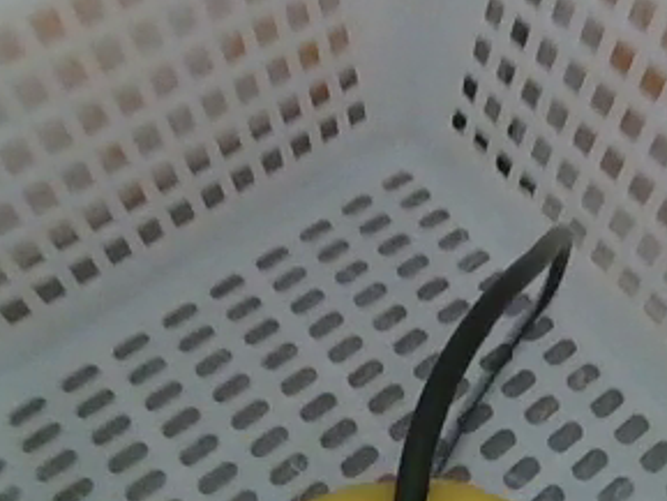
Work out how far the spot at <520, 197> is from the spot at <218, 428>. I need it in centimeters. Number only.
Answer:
11
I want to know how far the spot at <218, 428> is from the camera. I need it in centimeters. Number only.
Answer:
25
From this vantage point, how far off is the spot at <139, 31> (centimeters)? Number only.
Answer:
23
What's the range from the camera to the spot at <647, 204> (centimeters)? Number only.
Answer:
23
